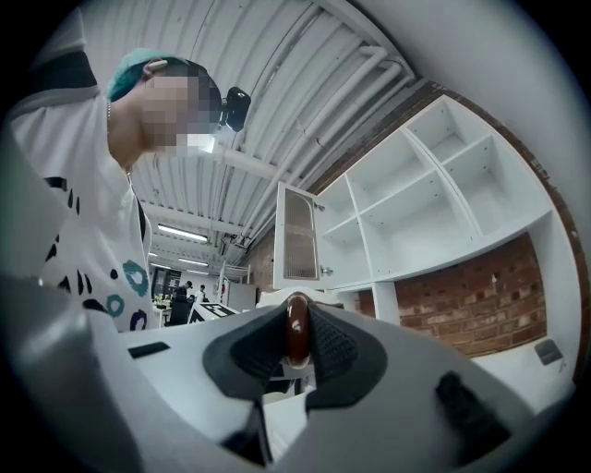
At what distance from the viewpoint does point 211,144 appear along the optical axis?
3.766 ft

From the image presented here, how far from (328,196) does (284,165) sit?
2.490 feet

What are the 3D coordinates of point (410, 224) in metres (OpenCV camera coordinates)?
(0.607, -0.054, 0.624)

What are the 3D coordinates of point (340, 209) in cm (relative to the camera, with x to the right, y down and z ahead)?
(34.6, -20.1, 108.3)

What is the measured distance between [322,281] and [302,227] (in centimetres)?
32.8

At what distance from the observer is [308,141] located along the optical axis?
49.02 inches

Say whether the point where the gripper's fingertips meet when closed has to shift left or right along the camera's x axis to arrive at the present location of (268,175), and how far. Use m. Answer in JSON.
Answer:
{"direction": "left", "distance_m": 0.399}

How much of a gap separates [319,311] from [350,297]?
84.0 cm

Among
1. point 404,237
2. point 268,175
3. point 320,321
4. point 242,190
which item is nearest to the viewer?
point 320,321

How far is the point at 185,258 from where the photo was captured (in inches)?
160.71

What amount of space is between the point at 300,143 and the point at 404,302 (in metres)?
1.51

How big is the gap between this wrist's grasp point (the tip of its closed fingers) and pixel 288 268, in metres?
0.57

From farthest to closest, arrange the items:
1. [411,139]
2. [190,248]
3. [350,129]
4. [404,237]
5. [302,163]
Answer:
[190,248] > [302,163] > [350,129] > [404,237] > [411,139]

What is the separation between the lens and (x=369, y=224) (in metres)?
0.68

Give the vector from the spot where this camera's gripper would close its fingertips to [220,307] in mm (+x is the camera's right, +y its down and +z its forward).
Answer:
(-134, 81, 110)

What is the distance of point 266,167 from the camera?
1.76 m

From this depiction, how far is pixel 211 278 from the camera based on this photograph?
187.78 inches

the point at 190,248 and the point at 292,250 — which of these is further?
the point at 190,248

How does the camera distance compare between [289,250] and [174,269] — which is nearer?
[289,250]

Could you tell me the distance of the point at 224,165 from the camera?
179.6 centimetres

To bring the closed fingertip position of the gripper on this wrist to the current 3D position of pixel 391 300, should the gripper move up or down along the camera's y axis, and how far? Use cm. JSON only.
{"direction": "down", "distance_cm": 26.0}

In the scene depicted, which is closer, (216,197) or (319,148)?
(319,148)

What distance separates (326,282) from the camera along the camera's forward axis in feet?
2.43

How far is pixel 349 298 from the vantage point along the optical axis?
779mm

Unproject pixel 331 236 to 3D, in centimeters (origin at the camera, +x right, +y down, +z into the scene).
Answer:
(21.8, 1.3, 86.0)

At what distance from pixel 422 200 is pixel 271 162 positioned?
1866 mm

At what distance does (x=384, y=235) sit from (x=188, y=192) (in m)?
3.08
